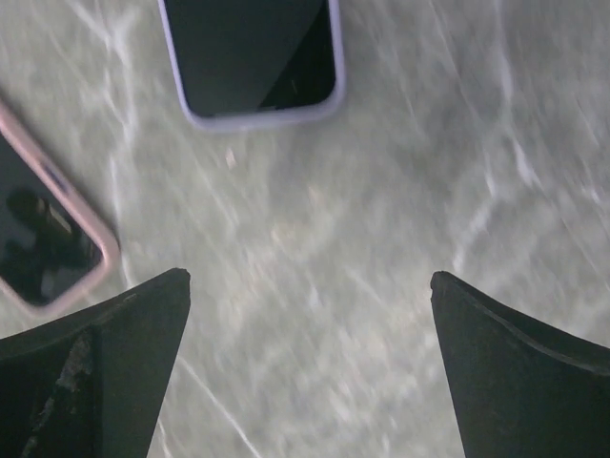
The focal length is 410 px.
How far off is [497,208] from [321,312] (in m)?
0.104

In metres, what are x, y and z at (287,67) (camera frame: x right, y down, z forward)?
(-0.008, -0.069, 0.177)

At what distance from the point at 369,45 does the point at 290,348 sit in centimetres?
16.3

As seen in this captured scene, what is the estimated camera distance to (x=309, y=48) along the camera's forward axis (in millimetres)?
174

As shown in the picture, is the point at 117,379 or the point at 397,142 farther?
the point at 397,142

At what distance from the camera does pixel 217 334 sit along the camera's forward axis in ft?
0.791

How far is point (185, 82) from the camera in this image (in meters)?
0.188

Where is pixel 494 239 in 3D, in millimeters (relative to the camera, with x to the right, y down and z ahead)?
(91, 5, 195)

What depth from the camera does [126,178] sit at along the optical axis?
0.220 m

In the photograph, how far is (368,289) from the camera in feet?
0.706

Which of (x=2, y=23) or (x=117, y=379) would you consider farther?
(x=2, y=23)

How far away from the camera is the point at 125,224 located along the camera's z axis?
22.9 cm

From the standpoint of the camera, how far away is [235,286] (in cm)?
22.9

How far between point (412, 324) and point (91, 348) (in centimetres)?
16.5

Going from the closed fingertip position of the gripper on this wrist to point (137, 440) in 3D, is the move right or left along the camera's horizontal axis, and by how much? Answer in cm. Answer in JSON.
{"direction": "left", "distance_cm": 4.6}

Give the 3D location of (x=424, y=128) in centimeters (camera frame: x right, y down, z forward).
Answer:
(5.4, -4.6, 18.5)

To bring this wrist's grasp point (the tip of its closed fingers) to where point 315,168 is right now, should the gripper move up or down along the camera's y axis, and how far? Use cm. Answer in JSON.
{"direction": "up", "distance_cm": 4.7}

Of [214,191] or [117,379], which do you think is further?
[214,191]

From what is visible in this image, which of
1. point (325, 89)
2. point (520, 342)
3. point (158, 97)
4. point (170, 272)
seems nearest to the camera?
point (520, 342)

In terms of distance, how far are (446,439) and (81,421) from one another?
8.41 inches

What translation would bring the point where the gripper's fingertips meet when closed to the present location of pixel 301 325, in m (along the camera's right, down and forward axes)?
(-0.003, 0.035, 0.080)

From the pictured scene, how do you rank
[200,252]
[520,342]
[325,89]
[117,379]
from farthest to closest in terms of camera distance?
[200,252], [325,89], [117,379], [520,342]

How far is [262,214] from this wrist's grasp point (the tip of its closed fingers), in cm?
7.2

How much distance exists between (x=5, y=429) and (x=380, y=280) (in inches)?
6.63

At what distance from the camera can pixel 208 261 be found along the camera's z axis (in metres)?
0.227

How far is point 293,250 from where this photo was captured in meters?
0.216

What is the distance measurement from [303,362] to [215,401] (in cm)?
6.6
